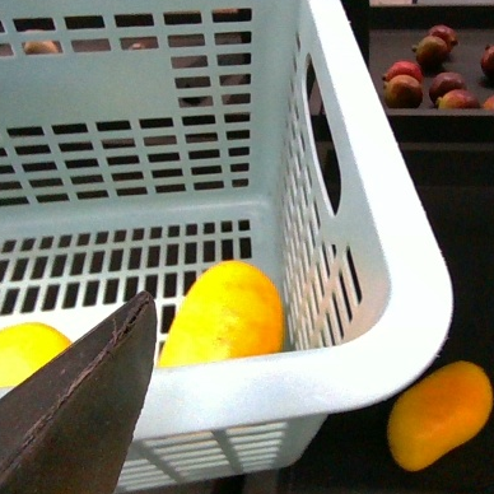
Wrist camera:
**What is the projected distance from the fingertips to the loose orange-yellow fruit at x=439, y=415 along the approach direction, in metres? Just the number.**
0.181

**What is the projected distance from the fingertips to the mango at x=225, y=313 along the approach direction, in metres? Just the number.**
0.117

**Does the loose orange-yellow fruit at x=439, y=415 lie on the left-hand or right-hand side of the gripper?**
right

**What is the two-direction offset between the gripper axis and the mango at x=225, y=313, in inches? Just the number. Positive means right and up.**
-2.2, -4.2

